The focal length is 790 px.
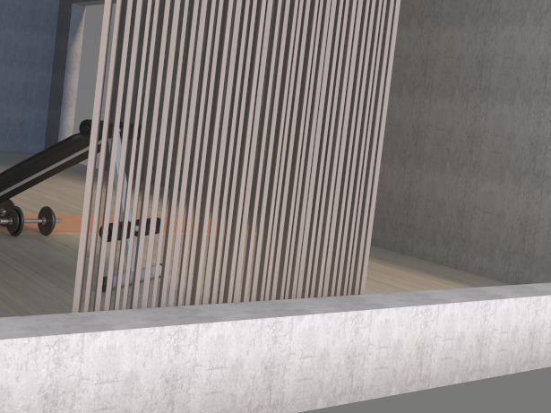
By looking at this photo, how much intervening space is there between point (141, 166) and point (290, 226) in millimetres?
591

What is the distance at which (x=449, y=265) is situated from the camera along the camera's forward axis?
532 centimetres

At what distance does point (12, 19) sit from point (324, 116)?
9003 millimetres

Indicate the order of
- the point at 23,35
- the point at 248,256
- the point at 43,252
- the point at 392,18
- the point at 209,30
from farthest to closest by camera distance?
the point at 23,35, the point at 43,252, the point at 392,18, the point at 248,256, the point at 209,30

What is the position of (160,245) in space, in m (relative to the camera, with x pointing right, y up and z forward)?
(-0.34, -0.11, 2.37)

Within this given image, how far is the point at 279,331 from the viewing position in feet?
7.94

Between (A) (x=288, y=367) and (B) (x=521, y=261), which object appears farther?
(B) (x=521, y=261)

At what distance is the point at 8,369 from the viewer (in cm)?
194

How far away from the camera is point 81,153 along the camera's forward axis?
3935 millimetres

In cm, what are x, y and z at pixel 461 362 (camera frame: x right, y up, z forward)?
(70, -58, 297)

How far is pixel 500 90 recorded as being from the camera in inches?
197

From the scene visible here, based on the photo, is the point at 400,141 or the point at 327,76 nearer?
the point at 327,76

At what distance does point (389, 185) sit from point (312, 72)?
327cm

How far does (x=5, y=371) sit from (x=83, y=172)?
24.0ft

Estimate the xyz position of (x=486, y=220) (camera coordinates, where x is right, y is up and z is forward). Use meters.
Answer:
(1.36, -0.09, 5.07)

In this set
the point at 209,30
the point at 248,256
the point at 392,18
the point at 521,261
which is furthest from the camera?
the point at 521,261

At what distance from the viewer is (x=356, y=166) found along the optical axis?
2822 millimetres

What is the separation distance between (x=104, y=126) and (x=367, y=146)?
0.99 metres

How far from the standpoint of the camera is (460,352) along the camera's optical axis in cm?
295

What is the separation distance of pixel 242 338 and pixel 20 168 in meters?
1.93

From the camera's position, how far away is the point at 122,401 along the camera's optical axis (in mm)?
2136

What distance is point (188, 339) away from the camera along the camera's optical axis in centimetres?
223
